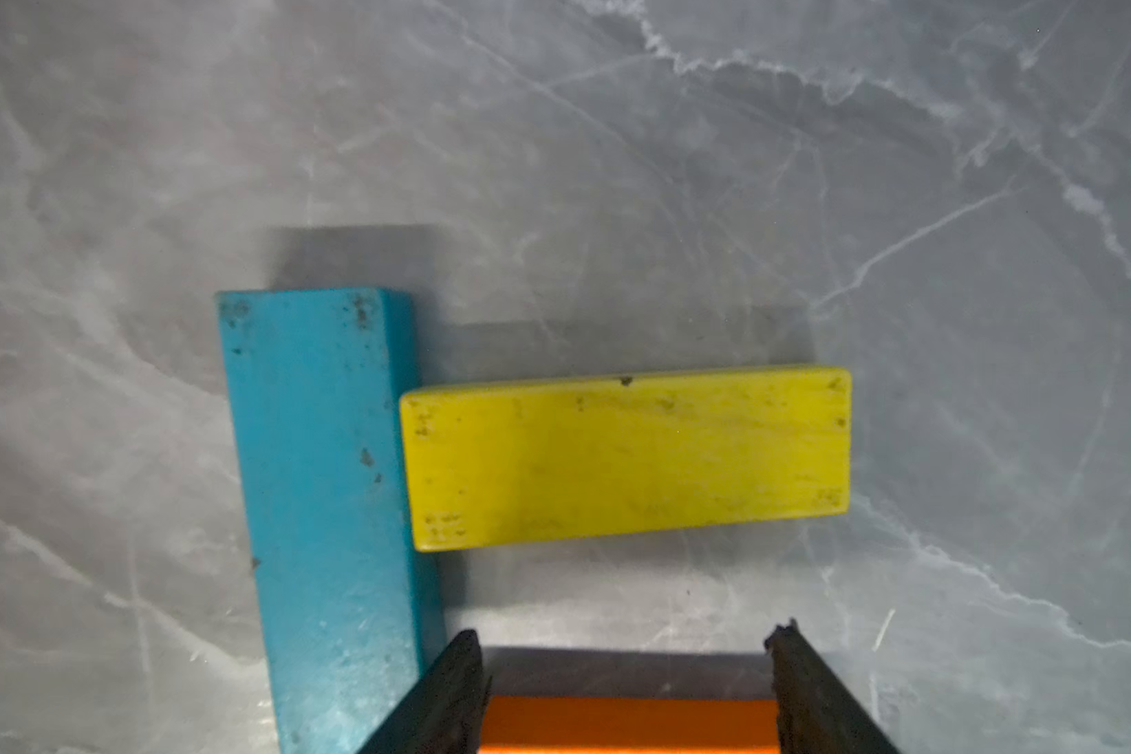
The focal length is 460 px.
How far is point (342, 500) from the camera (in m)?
0.089
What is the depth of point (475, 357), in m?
0.102
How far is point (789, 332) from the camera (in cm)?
10.9
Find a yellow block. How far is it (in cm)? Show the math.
Location: (614, 455)
Opposite edges: (406, 471), (849, 439)
Apparent size = √((849 − 406)² + (471 − 439)²) = 444 px
Real size ≈ 9.0 cm
Distance = focal length × real size ÷ apparent size = 460 × 9.0 ÷ 444 = 9.3 cm
